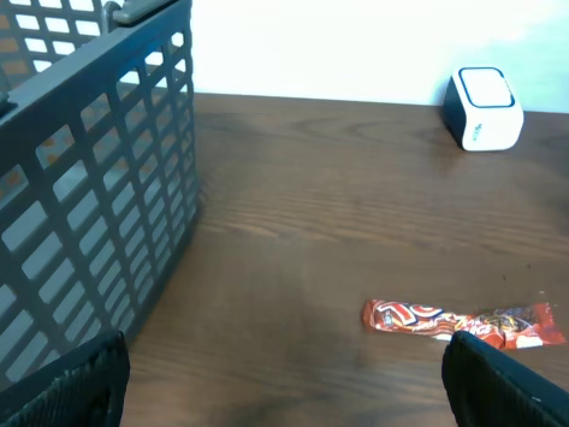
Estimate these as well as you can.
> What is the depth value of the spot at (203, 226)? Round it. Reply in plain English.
Its depth is about 19 inches.
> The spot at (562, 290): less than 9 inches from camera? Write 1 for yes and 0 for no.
0
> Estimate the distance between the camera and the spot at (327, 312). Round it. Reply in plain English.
It's roughly 16 inches from the lens.
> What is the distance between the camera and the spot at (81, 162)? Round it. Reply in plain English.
Looks like 9 inches.
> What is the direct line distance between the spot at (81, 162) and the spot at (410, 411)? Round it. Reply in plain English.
Just about 12 inches.
